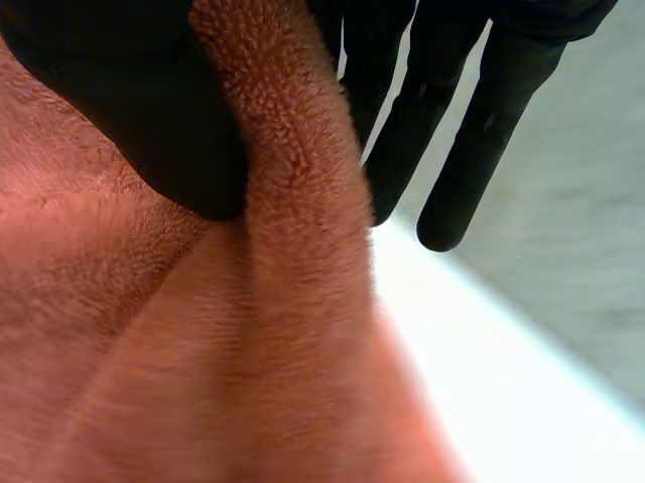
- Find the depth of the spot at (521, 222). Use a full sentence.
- Relative to the camera, the spot at (521, 222) sits at a depth of 46.4 centimetres.
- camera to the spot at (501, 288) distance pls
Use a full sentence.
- In this image, the depth of the spot at (501, 288) is roughly 47.8 centimetres.
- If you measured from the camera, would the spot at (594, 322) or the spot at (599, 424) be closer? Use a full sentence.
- Between the spot at (594, 322) and the spot at (599, 424), the one closer to the camera is the spot at (599, 424).
